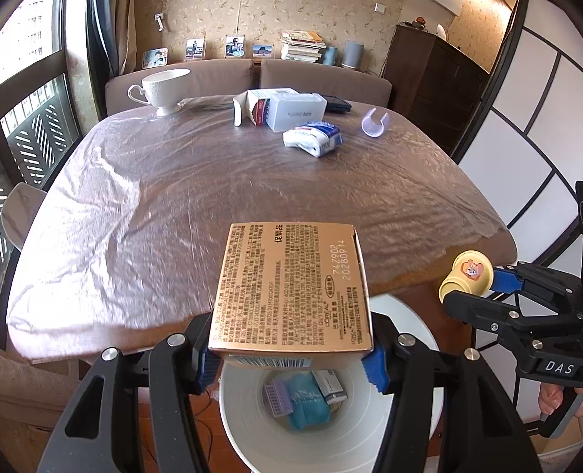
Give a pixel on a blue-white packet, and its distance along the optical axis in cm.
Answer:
[313,138], 25.9 cm

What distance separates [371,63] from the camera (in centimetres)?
143.2

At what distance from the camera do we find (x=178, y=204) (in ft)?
0.660

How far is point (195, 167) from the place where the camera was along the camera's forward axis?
0.780 ft

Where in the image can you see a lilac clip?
[373,127]

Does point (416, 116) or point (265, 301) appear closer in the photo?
point (265, 301)

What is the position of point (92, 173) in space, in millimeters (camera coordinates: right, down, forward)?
(-252, -81, 214)

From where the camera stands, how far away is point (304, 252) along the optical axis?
9.2cm

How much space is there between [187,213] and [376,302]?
0.585 feet

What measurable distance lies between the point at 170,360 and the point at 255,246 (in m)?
0.055

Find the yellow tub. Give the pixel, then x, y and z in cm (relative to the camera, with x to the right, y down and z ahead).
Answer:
(467, 276), at (12.1, 2.7, 12.8)

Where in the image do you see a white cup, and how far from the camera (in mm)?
(162, 88), 270 mm

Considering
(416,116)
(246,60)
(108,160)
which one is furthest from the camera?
(416,116)

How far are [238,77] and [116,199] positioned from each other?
128.7 cm

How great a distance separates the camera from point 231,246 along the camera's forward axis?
0.318 ft

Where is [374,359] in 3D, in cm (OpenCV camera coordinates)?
(3.0, 4.4, 7.4)

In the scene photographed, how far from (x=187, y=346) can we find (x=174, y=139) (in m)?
0.288

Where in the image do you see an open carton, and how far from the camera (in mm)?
(253, 107), 296 mm

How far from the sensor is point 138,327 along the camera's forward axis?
129mm

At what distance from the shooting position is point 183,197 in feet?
0.681

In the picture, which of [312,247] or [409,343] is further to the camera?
[312,247]

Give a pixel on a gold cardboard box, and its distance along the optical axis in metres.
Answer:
(292, 288), 0.083 metres

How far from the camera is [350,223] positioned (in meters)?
0.218
